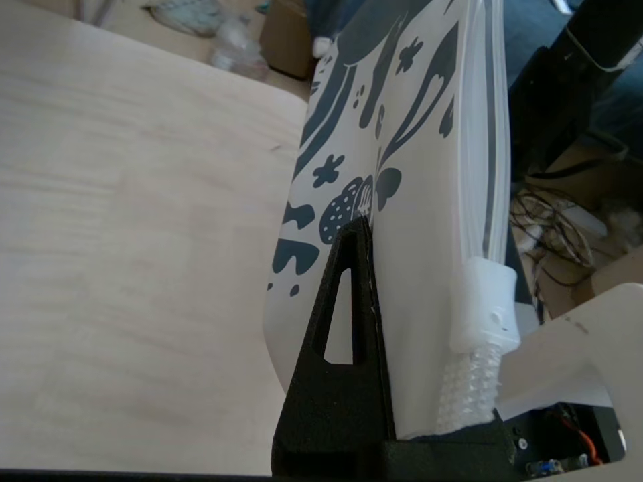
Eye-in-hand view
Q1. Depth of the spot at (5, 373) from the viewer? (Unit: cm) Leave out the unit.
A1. 18.0

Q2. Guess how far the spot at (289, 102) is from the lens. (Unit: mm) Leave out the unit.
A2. 350

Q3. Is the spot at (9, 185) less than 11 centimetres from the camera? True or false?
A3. False

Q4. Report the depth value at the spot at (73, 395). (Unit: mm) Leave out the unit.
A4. 184

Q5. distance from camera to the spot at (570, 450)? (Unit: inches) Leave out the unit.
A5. 17.1

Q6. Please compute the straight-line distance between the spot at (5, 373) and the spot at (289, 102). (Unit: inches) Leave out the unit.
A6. 10.2

